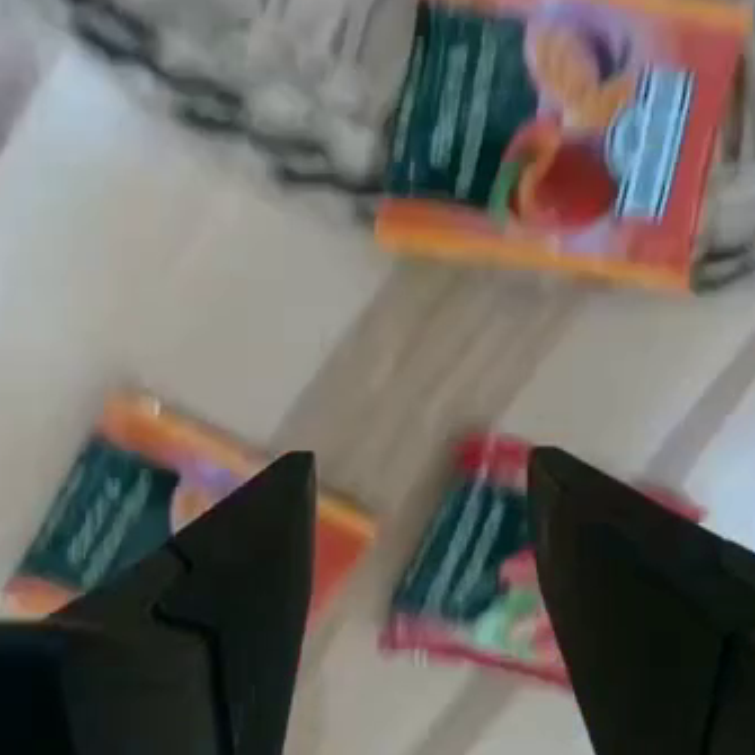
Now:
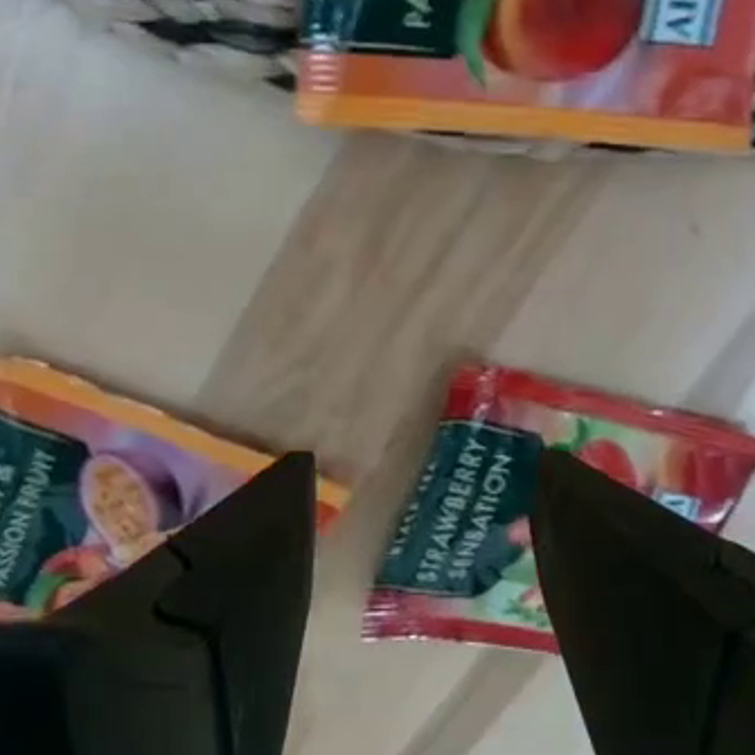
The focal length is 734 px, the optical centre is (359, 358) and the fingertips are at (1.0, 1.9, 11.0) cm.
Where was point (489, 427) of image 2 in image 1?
[490, 480]
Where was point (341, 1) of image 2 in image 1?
[413, 167]
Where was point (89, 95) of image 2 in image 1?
[224, 220]
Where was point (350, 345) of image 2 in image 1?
[388, 412]
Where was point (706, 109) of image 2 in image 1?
[657, 260]
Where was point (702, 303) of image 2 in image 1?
[654, 399]
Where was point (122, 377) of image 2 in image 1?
[214, 426]
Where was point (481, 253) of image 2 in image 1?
[491, 353]
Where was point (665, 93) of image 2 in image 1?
[630, 247]
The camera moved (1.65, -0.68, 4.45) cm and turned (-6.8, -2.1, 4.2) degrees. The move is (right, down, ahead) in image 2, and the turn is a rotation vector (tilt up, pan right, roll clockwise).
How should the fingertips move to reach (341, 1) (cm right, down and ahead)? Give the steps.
Same point in image 1: (413, 167)
Lens distortion: small
With the camera's turn undone = (413, 167) rotated by (6.8, 2.1, -4.2) degrees = (425, 65)
Shift in x = 425 - 341 = 84 px
Pixels from centre = 425 - 359 = 66 px
Depth = (focal length × move right - pixels from centre × move ahead) / shift = (734 × 1.65 - 66 × 4.45) / 84 = (1211.1 - 293.7) / 84 = 917.4 / 84 = 10.9 cm
Right of the camera = (x - centre x) × depth / focal length = (341 - 359) × 10.9 / 734 = -0.3 cm
Down from the camera = (y - centre y) × depth / focal length = (1 - 358) × 10.9 / 734 = -5.3 cm
From the fingertips = (right, down, depth) - fingertips = (-0.3, -5.3, 10.9) - (1.0, 1.9, 11.0) = (-1.3, -7.2, -0.1) cm
If I closed now, would that point be between the fingertips? no
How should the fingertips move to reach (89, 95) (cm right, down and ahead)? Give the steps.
Same point in image 1: (224, 220)
Lens distortion: small
With the camera's turn undone = (224, 220) rotated by (6.8, 2.1, -4.2) degrees = (235, 138)
Shift in x = 235 - 89 = 146 px
Pixels from centre = 235 - 359 = -124 px
Depth = (focal length × move right - pixels from centre × move ahead) / shift = (734 × 1.65 - (-124) × 4.45) / 146 = (1211.1 - (-551.8)) / 146 = 1762.9 / 146 = 12.1 cm
Right of the camera = (x - centre x) × depth / focal length = (89 - 359) × 12.1 / 734 = -4.5 cm
Down from the camera = (y - centre y) × depth / focal length = (95 - 358) × 12.1 / 734 = -4.3 cm
From the fingertips = (right, down, depth) - fingertips = (-4.5, -4.3, 12.1) - (1.0, 1.9, 11.0) = (-5.5, -6.2, 1.1) cm
If I closed now, would that point be between the fingertips? no
